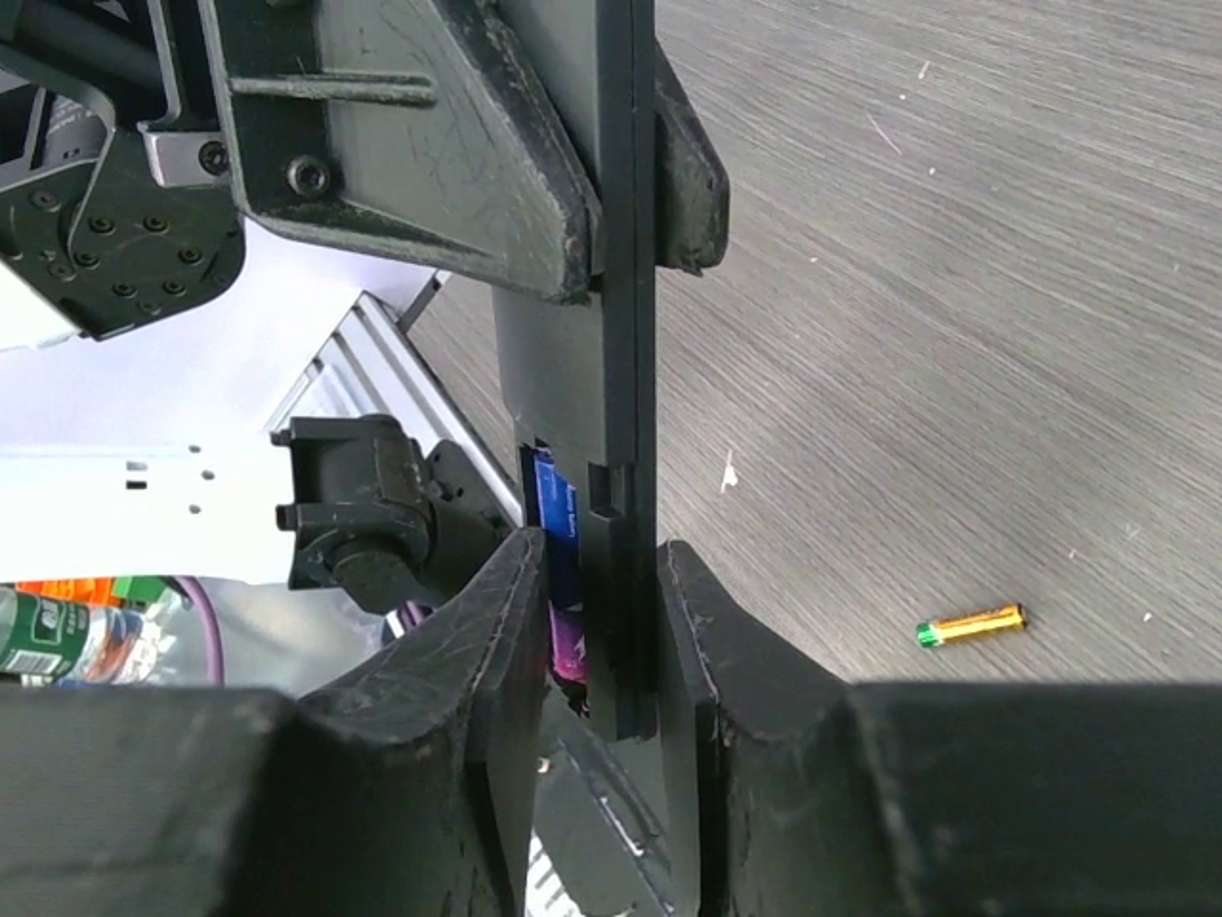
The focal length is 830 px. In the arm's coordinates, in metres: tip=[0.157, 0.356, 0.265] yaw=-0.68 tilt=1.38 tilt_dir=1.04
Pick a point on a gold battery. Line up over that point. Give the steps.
Gold battery: pixel (972, 623)
Going straight down, the gripper lands at: (975, 721)
Error right in the image: about 0.007 m
Error up in the image: about 0.037 m
Image right, in the arm's axes = (cos(yaw), sin(yaw)) = (cos(-0.68), sin(-0.68)) = (0.778, -0.629)
Image up, in the arm's axes = (-sin(yaw), cos(yaw)) = (0.629, 0.778)
Move = error right * image right + error up * image up = 0.007 * (0.778, -0.629) + 0.037 * (0.629, 0.778) = (0.029, 0.024) m
New position = tip + move = (0.157, 0.356) + (0.029, 0.024) = (0.186, 0.380) m
Distance to move = sqrt(0.029^2 + 0.024^2) = 0.038 m
Lined up before the move (within 0.02 m)? 0.038 >= 0.02, so no
